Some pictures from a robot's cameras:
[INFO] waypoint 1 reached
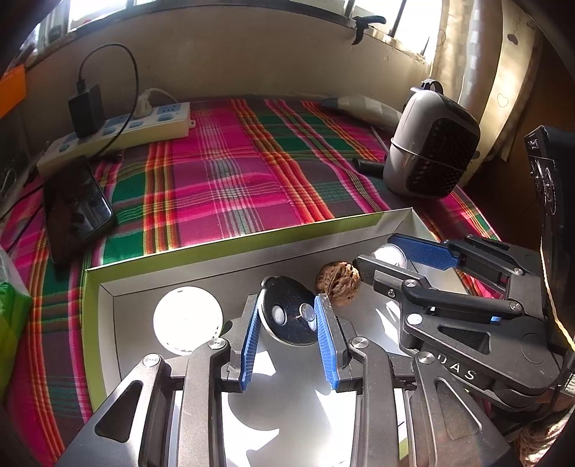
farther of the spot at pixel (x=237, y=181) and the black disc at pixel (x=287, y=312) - the spot at pixel (x=237, y=181)
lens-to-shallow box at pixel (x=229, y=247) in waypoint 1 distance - 12.3 cm
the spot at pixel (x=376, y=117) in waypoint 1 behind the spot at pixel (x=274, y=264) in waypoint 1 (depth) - 18.8 cm
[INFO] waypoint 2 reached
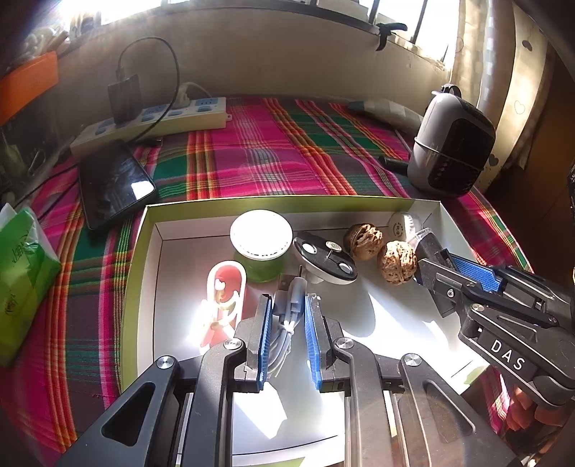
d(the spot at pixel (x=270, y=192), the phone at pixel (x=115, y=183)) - 15.7 cm
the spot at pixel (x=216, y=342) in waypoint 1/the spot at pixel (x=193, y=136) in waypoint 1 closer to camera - the spot at pixel (x=216, y=342) in waypoint 1
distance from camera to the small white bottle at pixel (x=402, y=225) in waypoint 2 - 15.9 cm
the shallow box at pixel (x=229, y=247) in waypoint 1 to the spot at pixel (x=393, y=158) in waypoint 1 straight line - 19.5 cm
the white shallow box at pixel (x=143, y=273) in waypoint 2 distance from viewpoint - 11.0 cm
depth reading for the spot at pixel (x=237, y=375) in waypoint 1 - 6.6 cm
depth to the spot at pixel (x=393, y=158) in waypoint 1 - 20.8 cm
